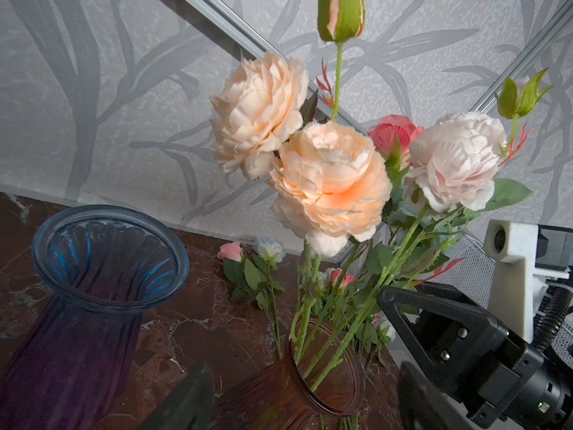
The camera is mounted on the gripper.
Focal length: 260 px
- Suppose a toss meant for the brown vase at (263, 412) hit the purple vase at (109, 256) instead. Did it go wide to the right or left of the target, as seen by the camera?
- left
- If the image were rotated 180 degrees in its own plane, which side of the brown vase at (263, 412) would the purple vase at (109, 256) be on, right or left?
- right
